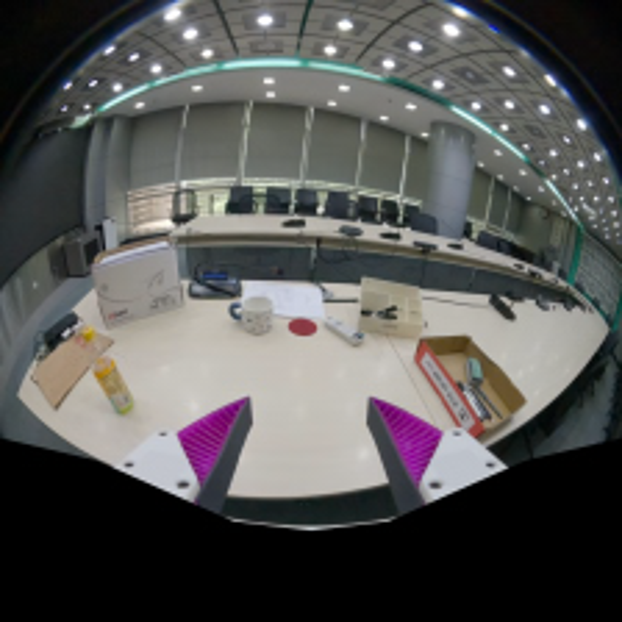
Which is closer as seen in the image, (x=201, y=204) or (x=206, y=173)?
(x=206, y=173)

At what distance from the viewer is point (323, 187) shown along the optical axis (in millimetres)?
5108

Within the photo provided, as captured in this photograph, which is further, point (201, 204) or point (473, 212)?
point (473, 212)

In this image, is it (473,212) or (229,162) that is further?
(473,212)

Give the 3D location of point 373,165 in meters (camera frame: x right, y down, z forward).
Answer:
(1.534, -3.583, 5.087)

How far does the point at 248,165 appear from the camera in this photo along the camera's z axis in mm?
4373

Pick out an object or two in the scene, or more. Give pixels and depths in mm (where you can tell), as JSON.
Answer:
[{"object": "open cardboard box", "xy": [465, 384]}, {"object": "white box", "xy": [392, 306]}, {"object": "white mug", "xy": [254, 315], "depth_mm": 666}, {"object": "pale worktop", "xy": [279, 376], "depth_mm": 572}, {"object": "small red disc", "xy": [304, 329], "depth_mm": 749}, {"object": "yellow bottle", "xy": [112, 381], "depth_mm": 339}]

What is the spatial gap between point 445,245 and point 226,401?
9.001ft

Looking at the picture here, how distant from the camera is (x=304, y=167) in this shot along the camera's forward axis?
4.746 metres

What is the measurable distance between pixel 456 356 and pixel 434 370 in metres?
0.194

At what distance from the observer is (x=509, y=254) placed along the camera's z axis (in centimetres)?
335.8

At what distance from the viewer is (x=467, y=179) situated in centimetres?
337.0

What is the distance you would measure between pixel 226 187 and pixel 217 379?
5.000 metres

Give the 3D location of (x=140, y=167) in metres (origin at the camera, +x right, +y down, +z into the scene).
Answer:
(-3.665, -3.045, 3.455)

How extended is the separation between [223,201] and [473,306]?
501.8cm

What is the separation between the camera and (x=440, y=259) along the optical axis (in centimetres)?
214.7

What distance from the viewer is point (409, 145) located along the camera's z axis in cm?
493.9

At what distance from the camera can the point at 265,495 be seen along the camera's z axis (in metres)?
0.312
